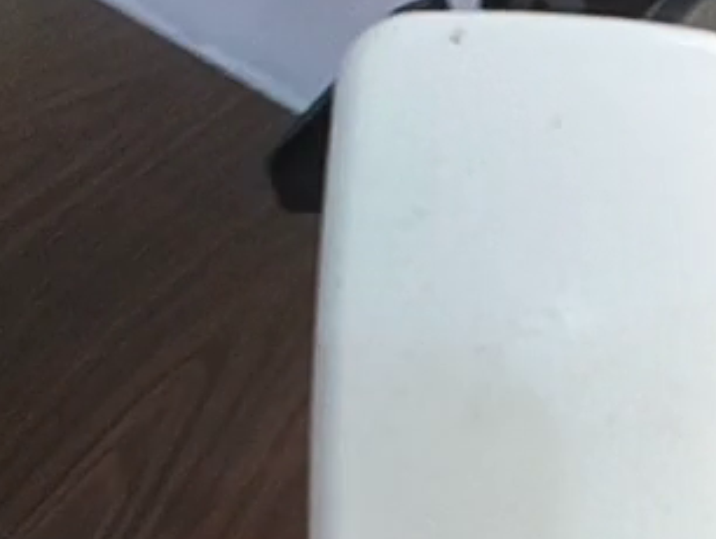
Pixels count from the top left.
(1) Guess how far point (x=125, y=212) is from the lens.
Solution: 46.5 cm
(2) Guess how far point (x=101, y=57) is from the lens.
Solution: 57.3 cm
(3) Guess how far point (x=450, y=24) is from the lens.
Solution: 8.5 cm
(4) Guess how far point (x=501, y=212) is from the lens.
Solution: 8.0 cm
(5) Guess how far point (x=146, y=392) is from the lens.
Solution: 38.0 cm
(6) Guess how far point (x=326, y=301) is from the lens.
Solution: 8.2 cm
